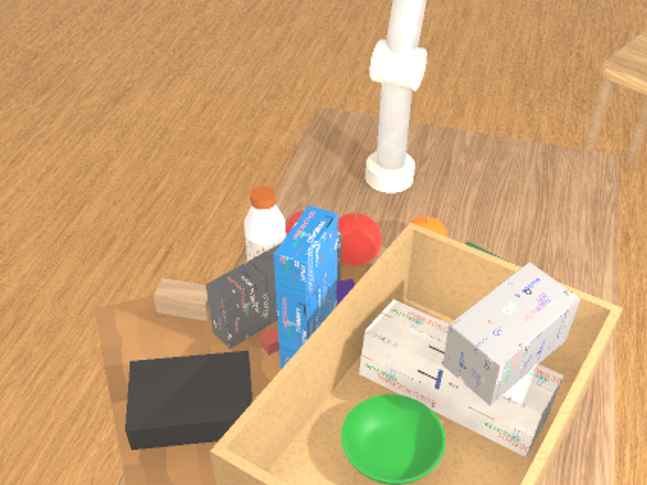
Determine the distance from the spot at pixel (366, 386) to the box at (186, 398). Measure in cm.
Answer:
20.6
Of the box at (186, 398) and the block at (182, 299), which has the smaller depth?
Answer:
box
Tell me if the bowl at (392, 440) is nearer to the camera than 200 cm.
Answer:
yes
Tell me how far into the scene the spot at pixel (218, 89) sits, measured from the camera. Measure in cm.
Answer:
255.3
the depth at the spot at pixel (344, 372) (cm)?
Answer:
88.0
how far away is the spot at pixel (366, 386) from the camera in this shot
Measure in cm.
Answer:
87.3
